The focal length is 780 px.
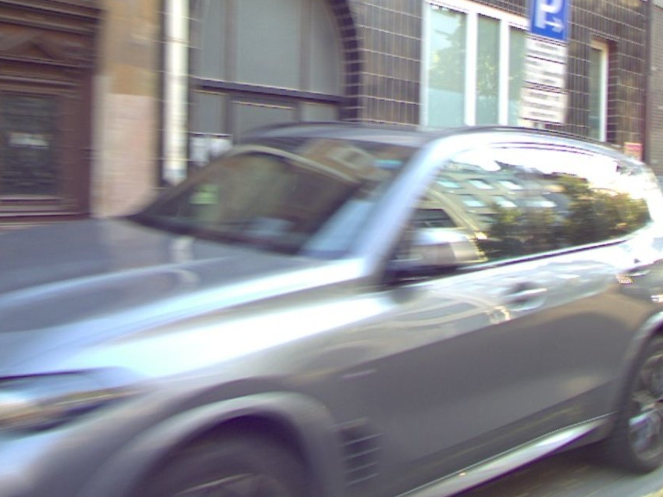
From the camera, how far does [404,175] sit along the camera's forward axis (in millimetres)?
3104

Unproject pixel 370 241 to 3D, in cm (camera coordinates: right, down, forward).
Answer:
(14, -3, 286)

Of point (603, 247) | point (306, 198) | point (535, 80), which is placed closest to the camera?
point (603, 247)

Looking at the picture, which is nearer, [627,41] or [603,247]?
[603,247]

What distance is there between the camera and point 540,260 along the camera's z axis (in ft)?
11.5

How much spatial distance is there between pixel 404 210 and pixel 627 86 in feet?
39.6

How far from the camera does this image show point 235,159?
4.07m

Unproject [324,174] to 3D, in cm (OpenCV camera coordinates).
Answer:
(-5, -44, 468)

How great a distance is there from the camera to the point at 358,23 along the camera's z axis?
8.50 m

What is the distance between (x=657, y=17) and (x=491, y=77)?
533 centimetres

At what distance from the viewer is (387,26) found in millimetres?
8833

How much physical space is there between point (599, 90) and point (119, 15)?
937 cm

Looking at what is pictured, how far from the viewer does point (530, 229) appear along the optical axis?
11.5 feet

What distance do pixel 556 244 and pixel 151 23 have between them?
4412mm

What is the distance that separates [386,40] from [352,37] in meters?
0.46

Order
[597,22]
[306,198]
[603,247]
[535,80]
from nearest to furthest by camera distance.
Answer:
[603,247] < [306,198] < [535,80] < [597,22]

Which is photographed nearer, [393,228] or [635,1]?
[393,228]

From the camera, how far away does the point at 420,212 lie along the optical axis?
300 cm

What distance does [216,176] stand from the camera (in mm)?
3991

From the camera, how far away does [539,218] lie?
3663mm

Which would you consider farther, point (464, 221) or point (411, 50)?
point (411, 50)

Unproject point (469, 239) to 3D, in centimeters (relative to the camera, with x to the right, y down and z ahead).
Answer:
(51, -3, 292)

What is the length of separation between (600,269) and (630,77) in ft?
35.0
